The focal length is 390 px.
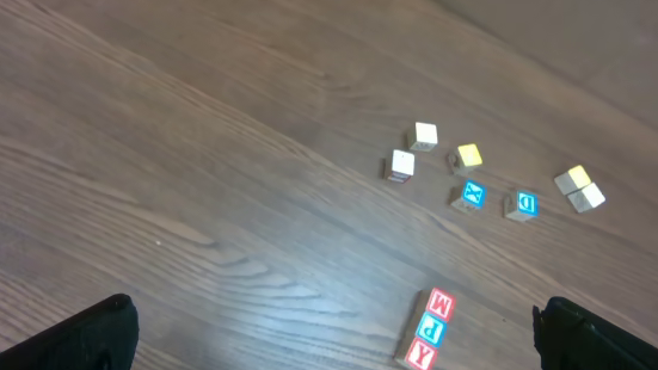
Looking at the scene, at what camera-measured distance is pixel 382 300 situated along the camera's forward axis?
0.461 meters

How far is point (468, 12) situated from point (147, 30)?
1.682ft

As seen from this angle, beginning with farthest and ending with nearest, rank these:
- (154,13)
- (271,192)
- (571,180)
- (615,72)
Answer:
(615,72) > (571,180) > (154,13) > (271,192)

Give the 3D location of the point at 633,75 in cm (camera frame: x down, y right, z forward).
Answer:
(-18.1, 50.6, 62.6)

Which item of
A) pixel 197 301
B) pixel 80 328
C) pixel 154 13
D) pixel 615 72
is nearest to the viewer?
pixel 80 328

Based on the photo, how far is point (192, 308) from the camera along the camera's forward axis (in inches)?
16.19

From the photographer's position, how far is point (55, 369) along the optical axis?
0.227 ft

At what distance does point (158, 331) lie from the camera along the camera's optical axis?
0.396 meters

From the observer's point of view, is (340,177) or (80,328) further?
(340,177)

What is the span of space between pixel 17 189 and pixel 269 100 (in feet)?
0.970

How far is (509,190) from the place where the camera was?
560 mm

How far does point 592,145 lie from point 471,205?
0.986 feet

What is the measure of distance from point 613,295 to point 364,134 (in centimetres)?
42.0

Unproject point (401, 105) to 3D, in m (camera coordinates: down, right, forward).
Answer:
(-0.117, 0.108, 0.568)

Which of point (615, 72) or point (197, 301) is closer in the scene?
point (197, 301)

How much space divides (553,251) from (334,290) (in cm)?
32.5

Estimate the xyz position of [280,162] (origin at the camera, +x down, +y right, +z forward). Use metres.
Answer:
(-0.028, -0.061, 0.492)

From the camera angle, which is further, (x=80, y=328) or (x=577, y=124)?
(x=577, y=124)

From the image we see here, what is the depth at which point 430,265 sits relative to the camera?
49.1 cm

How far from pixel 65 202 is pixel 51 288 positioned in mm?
90

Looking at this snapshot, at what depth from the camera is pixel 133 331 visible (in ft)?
0.313

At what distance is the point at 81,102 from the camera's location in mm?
460

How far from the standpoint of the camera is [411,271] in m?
0.482
